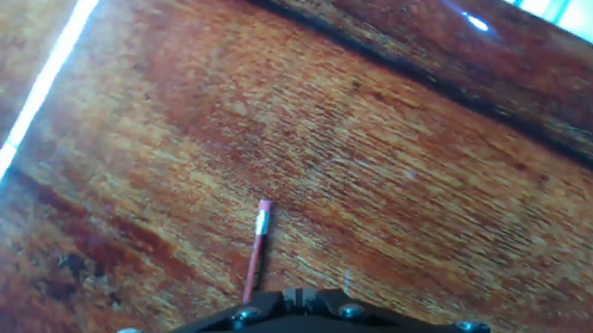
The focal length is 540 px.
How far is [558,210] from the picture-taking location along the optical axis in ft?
0.998

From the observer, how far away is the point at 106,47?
0.326m

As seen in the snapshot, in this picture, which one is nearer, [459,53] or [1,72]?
[459,53]

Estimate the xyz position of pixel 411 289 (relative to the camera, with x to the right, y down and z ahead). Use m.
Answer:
(0.067, 0.071, 0.315)

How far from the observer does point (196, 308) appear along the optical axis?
0.329 meters

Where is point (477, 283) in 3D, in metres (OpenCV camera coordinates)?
(0.104, 0.067, 0.311)

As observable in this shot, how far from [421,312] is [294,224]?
0.294 ft

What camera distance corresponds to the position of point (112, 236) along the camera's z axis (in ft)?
1.089

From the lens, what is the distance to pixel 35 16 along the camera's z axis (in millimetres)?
329

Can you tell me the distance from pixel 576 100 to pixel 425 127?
0.085m

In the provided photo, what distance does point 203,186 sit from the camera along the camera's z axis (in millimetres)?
325

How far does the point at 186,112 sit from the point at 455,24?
0.165 metres

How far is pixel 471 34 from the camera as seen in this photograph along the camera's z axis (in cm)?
30.3

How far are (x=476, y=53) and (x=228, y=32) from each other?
0.144 meters

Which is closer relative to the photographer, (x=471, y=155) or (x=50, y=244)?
(x=471, y=155)

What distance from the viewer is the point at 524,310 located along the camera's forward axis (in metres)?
0.310

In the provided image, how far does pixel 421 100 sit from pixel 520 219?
3.45 inches

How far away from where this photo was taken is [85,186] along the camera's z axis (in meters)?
0.332

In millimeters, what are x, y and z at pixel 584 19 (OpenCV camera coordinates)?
(161, -82, 297)

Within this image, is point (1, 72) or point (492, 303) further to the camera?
point (1, 72)

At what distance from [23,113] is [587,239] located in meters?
0.340
